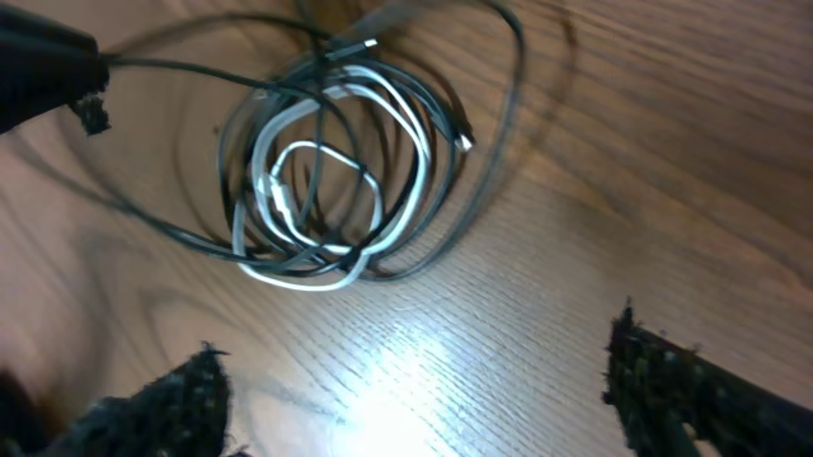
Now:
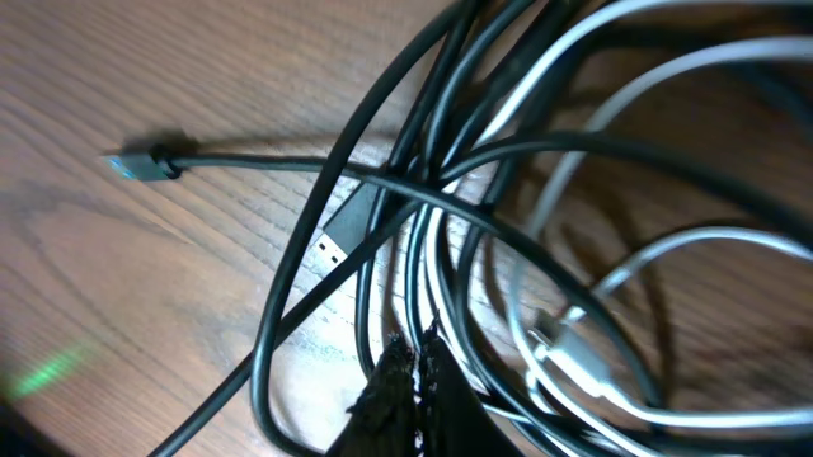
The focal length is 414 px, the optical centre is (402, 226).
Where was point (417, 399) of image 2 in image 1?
on the gripper
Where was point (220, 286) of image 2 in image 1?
[255, 358]
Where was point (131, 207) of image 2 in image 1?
[217, 306]
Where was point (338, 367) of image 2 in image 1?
[313, 418]
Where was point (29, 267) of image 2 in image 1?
[140, 337]
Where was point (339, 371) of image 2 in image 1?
[313, 421]
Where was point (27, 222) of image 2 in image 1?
[151, 309]
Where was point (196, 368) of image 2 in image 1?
hidden
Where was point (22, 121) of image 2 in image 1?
[173, 253]
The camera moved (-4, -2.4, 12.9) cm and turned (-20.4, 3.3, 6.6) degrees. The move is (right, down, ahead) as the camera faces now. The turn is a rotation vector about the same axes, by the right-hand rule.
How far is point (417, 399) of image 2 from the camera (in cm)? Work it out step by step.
In image 1: it moves with the camera, so can't triangulate
Depth ≈ 7.1 cm
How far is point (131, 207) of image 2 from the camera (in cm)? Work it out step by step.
In image 1: (217, 306)
Lens distortion: small
Corrected for the turn = (217, 306) rotated by (20.4, -3.3, -6.6) degrees = (192, 180)
Shift in x = 192 - 131 = 61 px
Pixels from centre = 192 - 402 = -210 px
Depth = (focal length · move right - pixels from centre · move ahead) / shift = (414 · (-4) - (-210) · 12.9) / 61 = (-1656 - (-2709)) / 61 = 1053 / 61 = 17.3 cm
